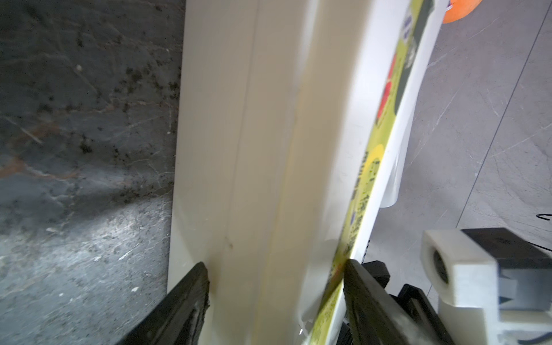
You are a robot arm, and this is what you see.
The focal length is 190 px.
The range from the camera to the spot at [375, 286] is 7.5 cm.
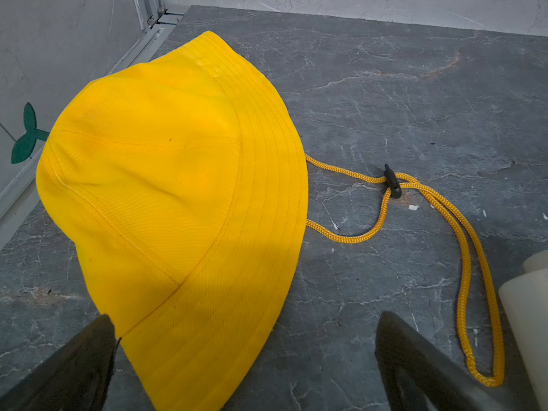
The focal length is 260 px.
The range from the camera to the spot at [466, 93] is 26.9 cm.
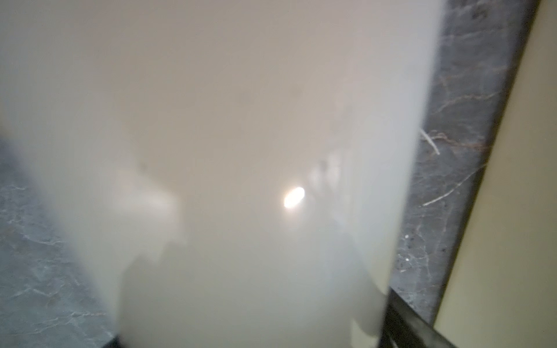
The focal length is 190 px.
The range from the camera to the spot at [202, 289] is 10.5 cm.
